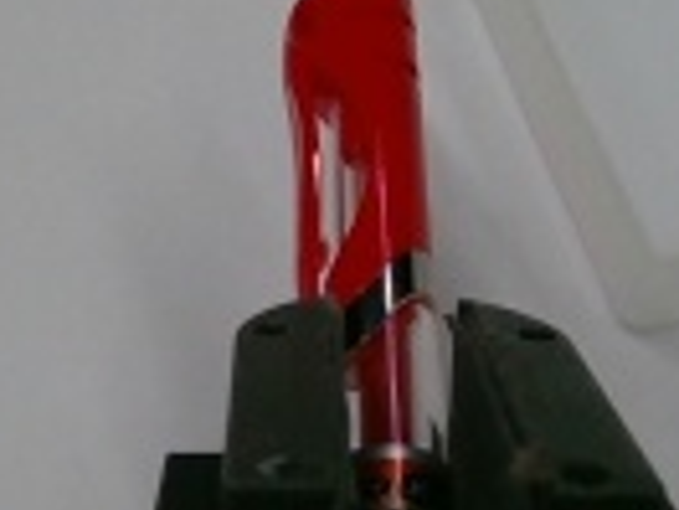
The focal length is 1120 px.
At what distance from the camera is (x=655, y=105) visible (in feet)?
0.607

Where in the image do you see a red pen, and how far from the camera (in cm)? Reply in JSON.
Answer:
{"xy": [367, 182], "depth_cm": 10.3}

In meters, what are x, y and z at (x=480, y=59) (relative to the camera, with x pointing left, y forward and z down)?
(-0.024, 0.192, -0.033)

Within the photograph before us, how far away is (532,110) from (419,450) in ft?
0.340

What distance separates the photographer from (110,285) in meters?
0.167

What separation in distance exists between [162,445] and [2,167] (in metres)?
0.057

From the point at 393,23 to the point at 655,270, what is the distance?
6.9 centimetres

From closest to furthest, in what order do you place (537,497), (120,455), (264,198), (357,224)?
(537,497)
(357,224)
(120,455)
(264,198)

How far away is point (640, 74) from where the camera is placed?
18.9 cm

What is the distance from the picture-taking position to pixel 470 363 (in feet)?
0.292

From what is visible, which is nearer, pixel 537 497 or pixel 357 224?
pixel 537 497

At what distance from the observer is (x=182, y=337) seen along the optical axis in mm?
162

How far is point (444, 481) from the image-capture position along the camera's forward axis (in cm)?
9.2

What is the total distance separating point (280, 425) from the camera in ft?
0.254

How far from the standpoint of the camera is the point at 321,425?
3.05 inches

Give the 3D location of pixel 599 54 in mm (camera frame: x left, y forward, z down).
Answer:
(-43, 191, -33)

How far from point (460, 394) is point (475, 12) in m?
0.120

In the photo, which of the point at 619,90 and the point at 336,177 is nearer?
the point at 336,177
